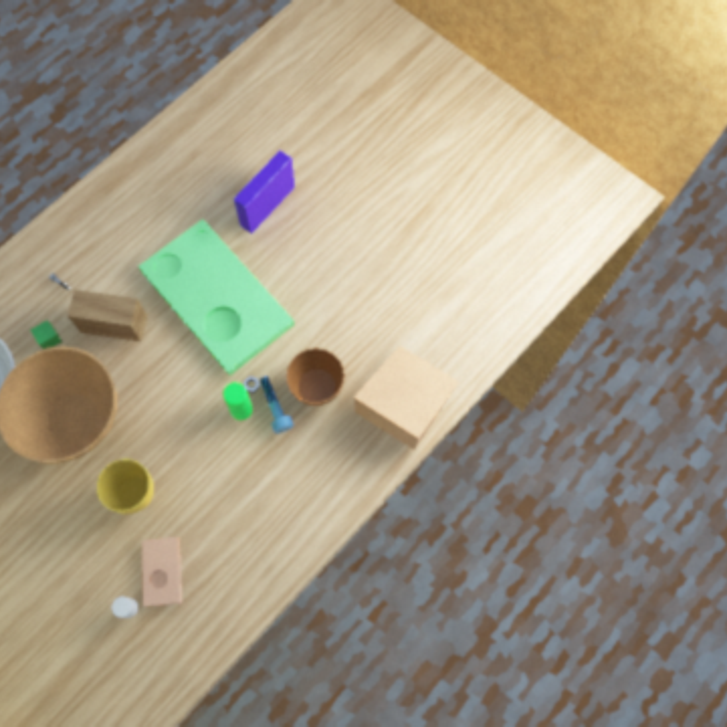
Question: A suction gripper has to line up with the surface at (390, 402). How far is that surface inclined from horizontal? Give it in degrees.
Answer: 29 deg

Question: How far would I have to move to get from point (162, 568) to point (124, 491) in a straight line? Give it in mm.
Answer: 96 mm

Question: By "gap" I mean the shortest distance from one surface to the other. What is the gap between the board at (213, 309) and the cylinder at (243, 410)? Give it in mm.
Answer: 30 mm

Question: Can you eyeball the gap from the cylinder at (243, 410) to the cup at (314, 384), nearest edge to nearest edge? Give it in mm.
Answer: 44 mm

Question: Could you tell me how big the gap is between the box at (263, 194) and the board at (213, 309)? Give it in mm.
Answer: 32 mm

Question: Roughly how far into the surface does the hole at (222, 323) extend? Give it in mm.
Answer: 10 mm

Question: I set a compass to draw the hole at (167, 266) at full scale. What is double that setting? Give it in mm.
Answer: 33 mm

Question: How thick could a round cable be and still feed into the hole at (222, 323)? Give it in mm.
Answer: 44 mm

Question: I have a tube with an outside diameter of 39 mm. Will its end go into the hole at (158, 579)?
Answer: No

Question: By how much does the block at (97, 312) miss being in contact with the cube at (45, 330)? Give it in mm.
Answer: 23 mm

